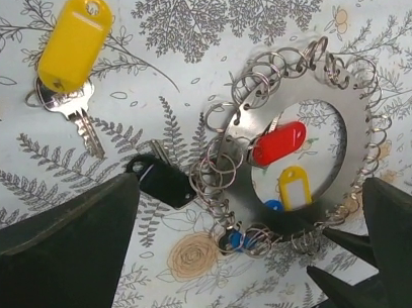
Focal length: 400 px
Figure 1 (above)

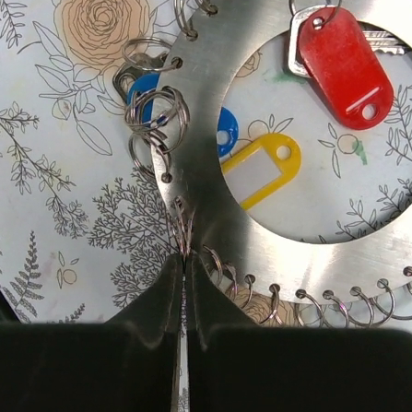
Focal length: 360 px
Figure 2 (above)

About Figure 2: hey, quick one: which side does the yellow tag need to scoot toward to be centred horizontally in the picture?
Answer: left
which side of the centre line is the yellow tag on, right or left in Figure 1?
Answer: right
